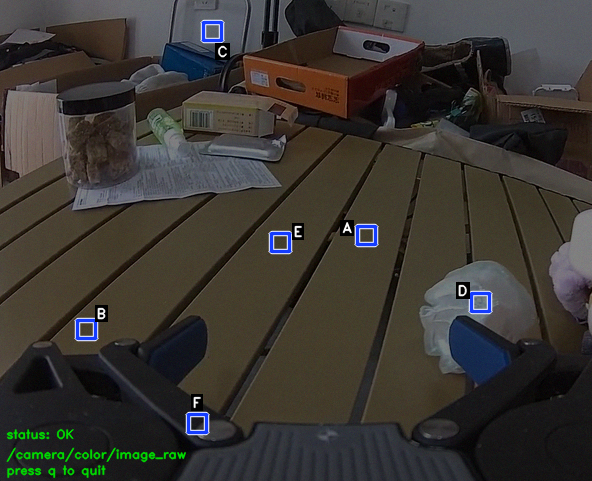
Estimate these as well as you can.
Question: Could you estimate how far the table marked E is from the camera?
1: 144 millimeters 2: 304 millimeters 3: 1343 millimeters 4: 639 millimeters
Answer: 2

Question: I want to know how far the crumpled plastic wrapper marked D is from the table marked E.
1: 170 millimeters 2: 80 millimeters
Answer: 1

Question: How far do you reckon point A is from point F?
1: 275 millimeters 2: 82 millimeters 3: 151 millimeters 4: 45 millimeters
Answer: 1

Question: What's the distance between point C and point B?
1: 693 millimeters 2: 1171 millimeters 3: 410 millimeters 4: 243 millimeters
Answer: 2

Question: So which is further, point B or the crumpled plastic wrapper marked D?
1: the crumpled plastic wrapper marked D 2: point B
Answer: 2

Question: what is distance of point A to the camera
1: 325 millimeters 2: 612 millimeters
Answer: 1

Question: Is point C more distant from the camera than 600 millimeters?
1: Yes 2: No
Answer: 1

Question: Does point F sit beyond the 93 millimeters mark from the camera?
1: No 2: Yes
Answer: 1

